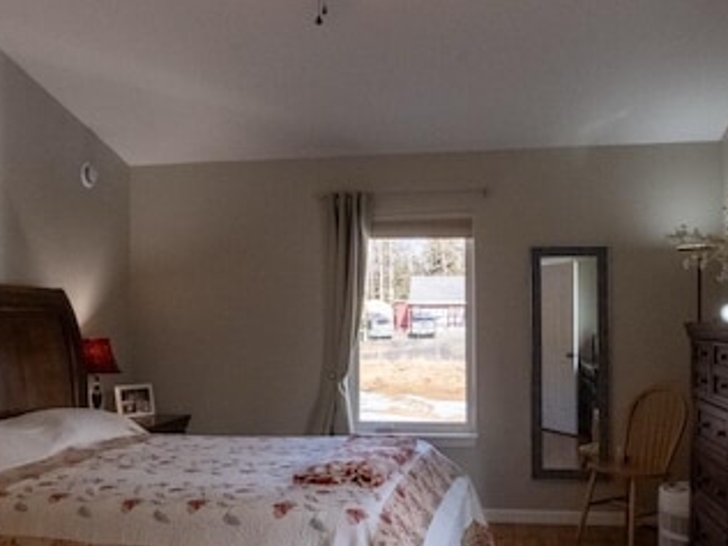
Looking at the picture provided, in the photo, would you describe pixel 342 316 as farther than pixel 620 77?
Yes

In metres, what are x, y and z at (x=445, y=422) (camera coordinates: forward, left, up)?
(4.55, -0.57, -1.04)

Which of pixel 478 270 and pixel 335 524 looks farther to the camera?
pixel 478 270

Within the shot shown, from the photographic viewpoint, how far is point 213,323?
4835 mm

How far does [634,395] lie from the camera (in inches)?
165

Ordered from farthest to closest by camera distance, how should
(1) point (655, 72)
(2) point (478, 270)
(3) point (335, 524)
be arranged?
(2) point (478, 270), (1) point (655, 72), (3) point (335, 524)

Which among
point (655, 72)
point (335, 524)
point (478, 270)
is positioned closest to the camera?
point (335, 524)

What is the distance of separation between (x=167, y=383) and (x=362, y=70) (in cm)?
261

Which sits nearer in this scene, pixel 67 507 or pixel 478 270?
pixel 67 507

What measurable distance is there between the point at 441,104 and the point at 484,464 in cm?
231

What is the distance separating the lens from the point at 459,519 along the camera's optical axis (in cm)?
296

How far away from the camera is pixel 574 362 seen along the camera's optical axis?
4.29 m

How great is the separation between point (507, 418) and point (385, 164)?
6.20 ft

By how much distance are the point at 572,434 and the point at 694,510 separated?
1124mm

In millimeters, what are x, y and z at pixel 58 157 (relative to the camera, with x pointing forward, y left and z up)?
(4279, 1823, 679)

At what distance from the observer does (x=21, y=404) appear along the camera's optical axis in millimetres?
3581

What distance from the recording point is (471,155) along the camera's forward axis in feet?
14.9

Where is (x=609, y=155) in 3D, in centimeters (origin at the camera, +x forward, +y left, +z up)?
(435, -161, 76)

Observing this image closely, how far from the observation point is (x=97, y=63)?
12.7 feet

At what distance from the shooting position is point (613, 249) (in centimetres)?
429

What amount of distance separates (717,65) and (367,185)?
7.26ft

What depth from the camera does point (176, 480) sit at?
2565 millimetres

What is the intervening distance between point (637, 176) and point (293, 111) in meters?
2.21
